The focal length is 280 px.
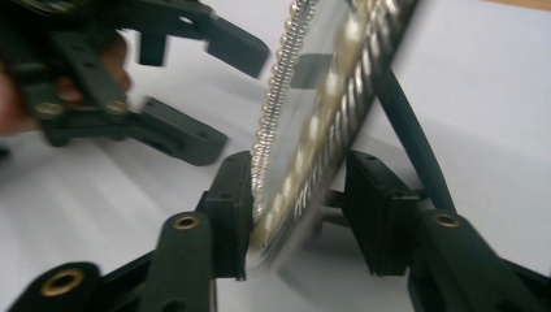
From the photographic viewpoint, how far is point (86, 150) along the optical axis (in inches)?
8.76

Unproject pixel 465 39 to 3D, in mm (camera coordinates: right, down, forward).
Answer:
(177, -108, 259)

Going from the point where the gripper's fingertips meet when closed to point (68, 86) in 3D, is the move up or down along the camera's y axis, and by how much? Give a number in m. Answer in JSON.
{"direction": "up", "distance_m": 0.038}

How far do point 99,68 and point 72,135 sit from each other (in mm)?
32

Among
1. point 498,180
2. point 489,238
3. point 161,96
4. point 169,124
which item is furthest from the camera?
point 161,96

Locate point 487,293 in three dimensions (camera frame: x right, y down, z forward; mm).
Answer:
(35, 23, 46)

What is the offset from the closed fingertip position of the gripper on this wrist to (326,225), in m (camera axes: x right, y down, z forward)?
(0.021, 0.033, 0.048)

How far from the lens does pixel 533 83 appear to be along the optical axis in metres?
0.213

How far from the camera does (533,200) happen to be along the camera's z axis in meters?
0.156

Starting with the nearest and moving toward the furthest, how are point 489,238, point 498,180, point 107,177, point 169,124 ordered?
point 169,124, point 489,238, point 498,180, point 107,177

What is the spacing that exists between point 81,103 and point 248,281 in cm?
11.5

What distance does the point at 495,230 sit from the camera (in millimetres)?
147

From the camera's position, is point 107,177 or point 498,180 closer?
point 498,180

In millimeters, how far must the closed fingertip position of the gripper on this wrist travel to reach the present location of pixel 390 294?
78

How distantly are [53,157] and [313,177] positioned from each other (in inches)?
9.15

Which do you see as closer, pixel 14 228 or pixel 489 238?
pixel 489 238

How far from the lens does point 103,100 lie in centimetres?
11.7

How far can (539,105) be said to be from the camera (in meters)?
0.199

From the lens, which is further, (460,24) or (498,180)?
(460,24)

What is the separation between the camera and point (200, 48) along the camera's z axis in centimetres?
30.5

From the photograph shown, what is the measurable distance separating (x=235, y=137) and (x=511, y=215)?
0.175m

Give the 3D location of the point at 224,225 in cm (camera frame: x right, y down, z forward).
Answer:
(-1.3, 1.8, 7.1)

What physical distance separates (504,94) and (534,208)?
99mm

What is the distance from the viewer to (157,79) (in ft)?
0.901

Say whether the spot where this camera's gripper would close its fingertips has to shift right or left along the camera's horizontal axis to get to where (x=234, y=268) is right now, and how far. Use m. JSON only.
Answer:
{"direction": "left", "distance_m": 0.019}

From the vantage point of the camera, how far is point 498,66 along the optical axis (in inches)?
9.06
